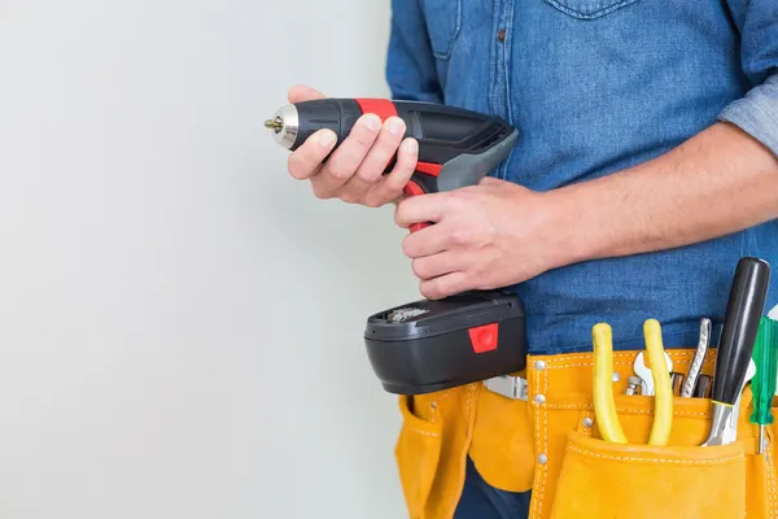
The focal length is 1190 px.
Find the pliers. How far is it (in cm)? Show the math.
Location: (607, 384)
Opposite edges: (608, 325), (648, 444)
Size in pixels = √((648 − 608)² + (444 − 325)²) = 126 px
Actual size ≈ 9.4 cm
Depth = focal length × actual size / size in pixels = 1190 × 9.4 / 126 = 88.8 cm
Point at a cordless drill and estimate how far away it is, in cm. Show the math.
Location: (451, 319)
Opposite edges: (392, 101), (464, 382)
Size in pixels = √((464 − 392)² + (382 − 101)²) = 290 px
Actual size ≈ 23.6 cm
Depth = focal length × actual size / size in pixels = 1190 × 23.6 / 290 = 96.8 cm
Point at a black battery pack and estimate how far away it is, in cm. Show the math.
Location: (446, 341)
Opposite edges: (368, 356), (525, 328)
Size in pixels = √((525 − 368)² + (356 − 328)²) = 159 px
Actual size ≈ 12.9 cm
Depth = focal length × actual size / size in pixels = 1190 × 12.9 / 159 = 96.5 cm
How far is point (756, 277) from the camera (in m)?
0.886
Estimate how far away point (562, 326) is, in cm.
98.5
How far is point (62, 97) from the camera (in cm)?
114.7
